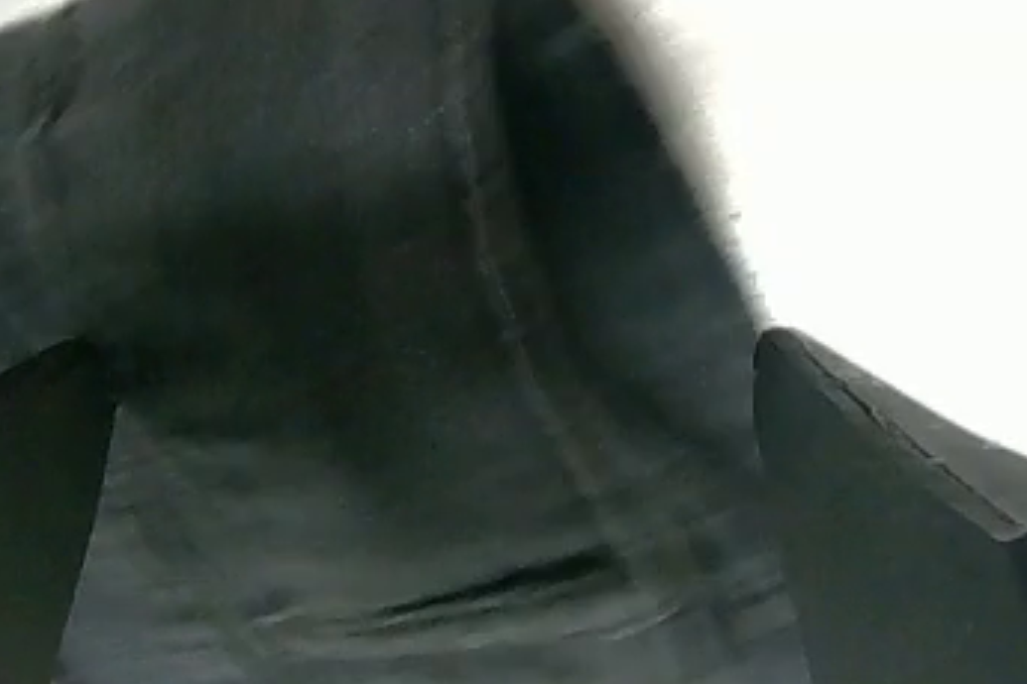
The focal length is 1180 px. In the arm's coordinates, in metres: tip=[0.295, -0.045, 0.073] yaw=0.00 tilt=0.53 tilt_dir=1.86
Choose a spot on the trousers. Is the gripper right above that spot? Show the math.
Trousers: pixel (317, 260)
Spot straight below the gripper: (432, 358)
Offset right in the picture ≈ -0.014 m
Offset up in the picture ≈ 0.014 m
Picture right, in the arm's axes = (cos(yaw), sin(yaw)) = (cos(0.00), sin(0.00)) = (1.000, 0.000)
Picture up, in the arm's axes = (-sin(yaw), cos(yaw)) = (0.000, 1.000)
Move = offset right × picture right + offset up × picture up = -0.014 × (1.000, 0.000) + 0.014 × (0.000, 1.000) = (-0.014, 0.014) m
Goal = tip + move = (0.295, -0.045) + (-0.014, 0.014) = (0.281, -0.031) m
Length of the move = √((-0.014)² + 0.014²) = 0.01980 m
Lined up (within 0.02 m)? 0.01980 < 0.02, so yes
